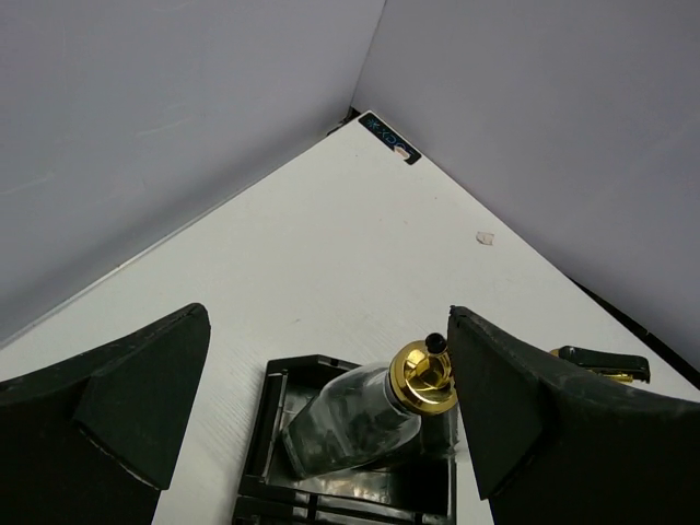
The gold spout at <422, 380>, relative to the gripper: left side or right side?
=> Hmm, right.
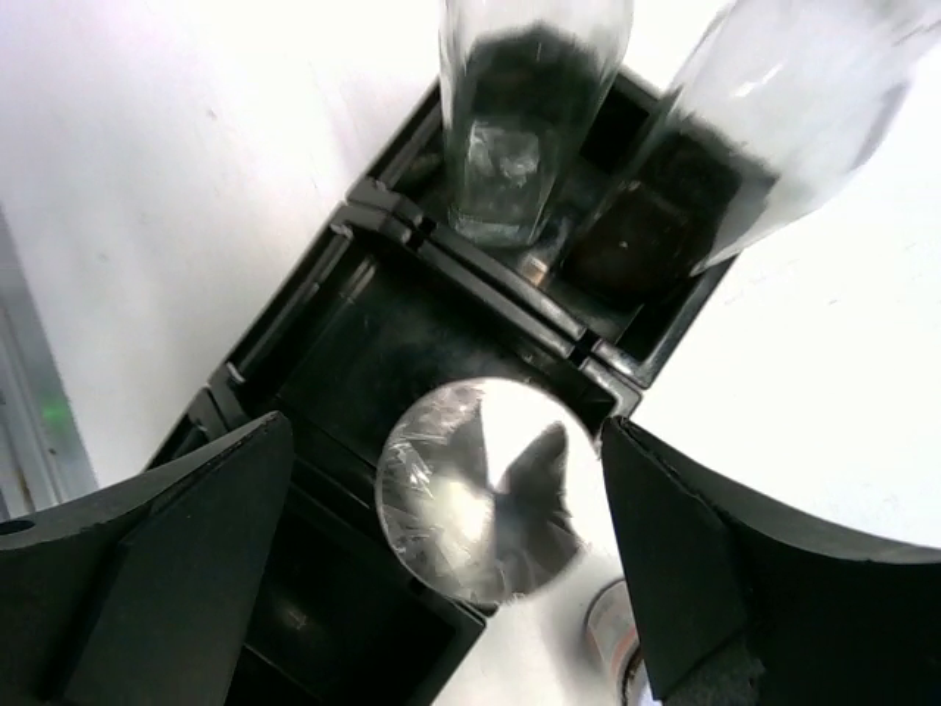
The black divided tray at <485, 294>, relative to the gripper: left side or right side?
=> Hmm, right.
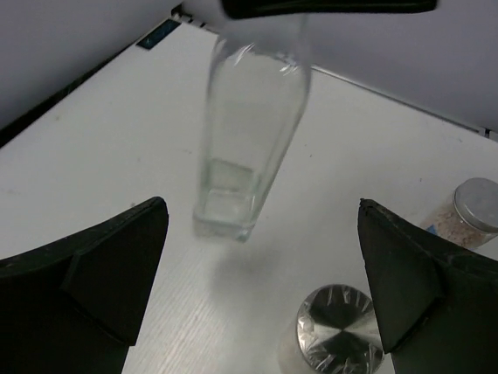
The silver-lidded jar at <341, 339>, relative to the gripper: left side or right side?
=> Hmm, right.
